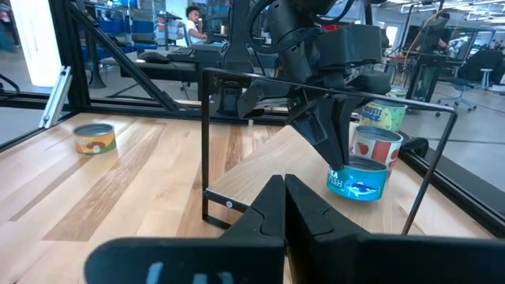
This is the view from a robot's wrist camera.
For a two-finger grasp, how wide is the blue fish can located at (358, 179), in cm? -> roughly 6.4 cm
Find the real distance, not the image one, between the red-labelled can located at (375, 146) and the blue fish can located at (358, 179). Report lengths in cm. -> Roughly 7.2 cm.
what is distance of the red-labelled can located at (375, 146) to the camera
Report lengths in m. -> Looks like 0.332 m.
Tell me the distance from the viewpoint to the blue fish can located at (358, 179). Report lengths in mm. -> About 286 mm from the camera.
